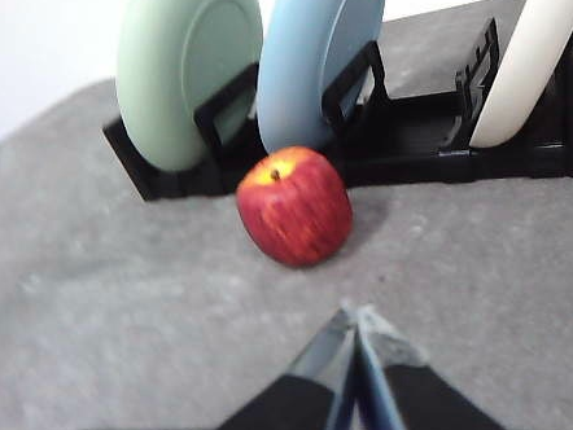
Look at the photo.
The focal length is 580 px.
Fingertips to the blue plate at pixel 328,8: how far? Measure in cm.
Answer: 27.8
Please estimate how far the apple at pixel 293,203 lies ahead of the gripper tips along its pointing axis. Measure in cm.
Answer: 21.3
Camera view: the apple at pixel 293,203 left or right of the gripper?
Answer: left
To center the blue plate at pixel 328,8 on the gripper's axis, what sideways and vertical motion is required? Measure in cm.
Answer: left 1.8; up 5.7
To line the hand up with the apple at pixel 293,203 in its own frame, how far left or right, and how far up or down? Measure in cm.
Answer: left 3.8; down 5.2
